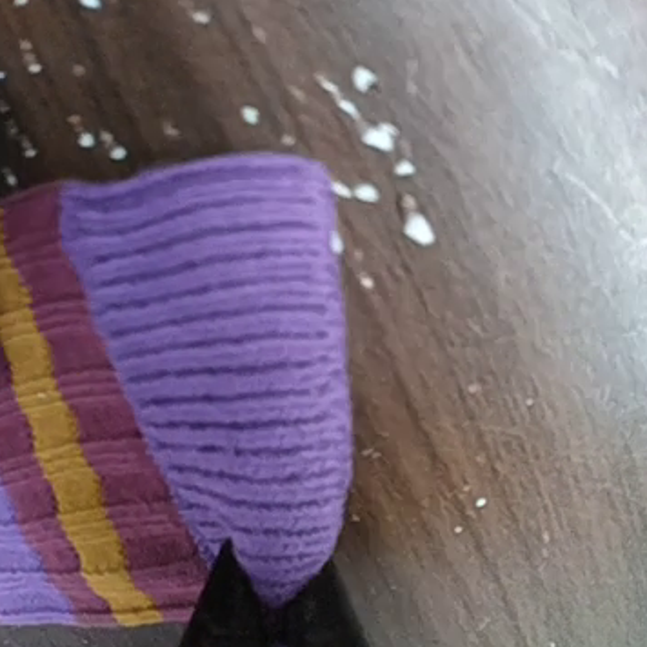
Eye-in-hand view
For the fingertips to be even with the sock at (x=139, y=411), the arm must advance 0.5 in.
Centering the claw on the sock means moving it 0.9 in left and 0.9 in up.
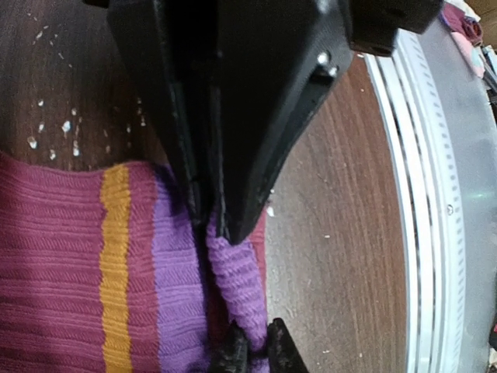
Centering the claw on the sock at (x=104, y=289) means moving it 2.0 in left and 1.1 in up.
